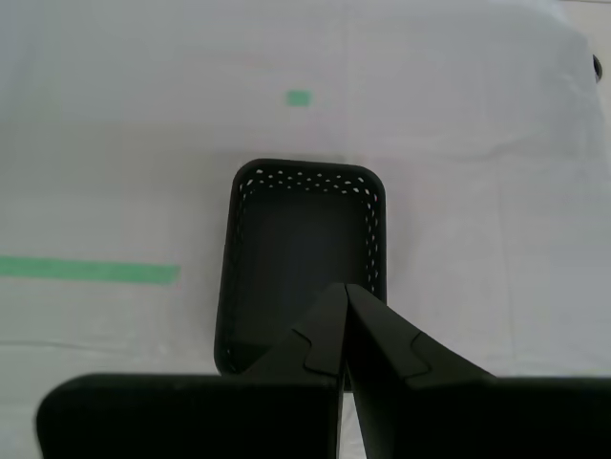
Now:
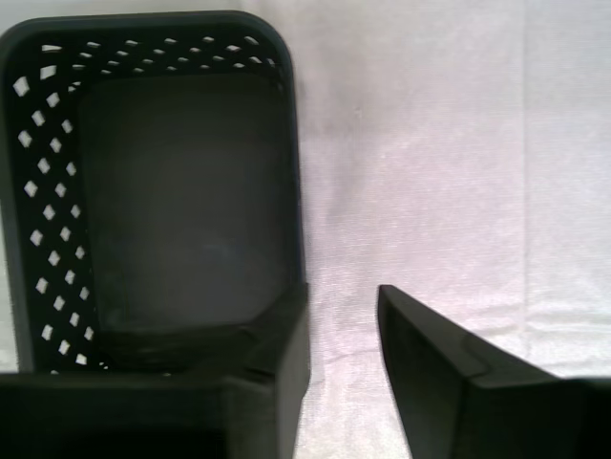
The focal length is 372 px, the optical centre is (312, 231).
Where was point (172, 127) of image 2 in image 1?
[300, 219]
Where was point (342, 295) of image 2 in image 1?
hidden
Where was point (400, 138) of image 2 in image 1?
[432, 237]
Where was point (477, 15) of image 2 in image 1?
[472, 176]
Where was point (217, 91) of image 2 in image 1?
[328, 202]
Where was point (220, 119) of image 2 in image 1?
[328, 217]
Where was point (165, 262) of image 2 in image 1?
[286, 298]
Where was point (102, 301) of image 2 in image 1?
[242, 320]
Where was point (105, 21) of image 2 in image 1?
[294, 162]
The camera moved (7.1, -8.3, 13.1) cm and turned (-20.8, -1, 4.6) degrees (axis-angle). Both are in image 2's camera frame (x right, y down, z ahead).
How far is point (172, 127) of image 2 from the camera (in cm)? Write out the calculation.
Same point in image 1: (300, 219)
Lens distortion: small
With the camera's turn undone = (300, 219) rotated by (20.8, 1, -4.6) degrees = (299, 77)
Disparity in x = 299 - 172 = 127 px
Pixels from centre = 299 - 312 = -13 px
Depth = (focal length * move right - pixels from centre * move ahead) / disparity = (372 * 7.1 - (-13) * 13.1) / 127 = (2641.2 - (-170.3)) / 127 = 2811.5 / 127 = 22.1 cm
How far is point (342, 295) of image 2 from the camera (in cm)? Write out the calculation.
Same point in image 1: hidden, so can't triangulate
Depth by eye: about 23.3 cm
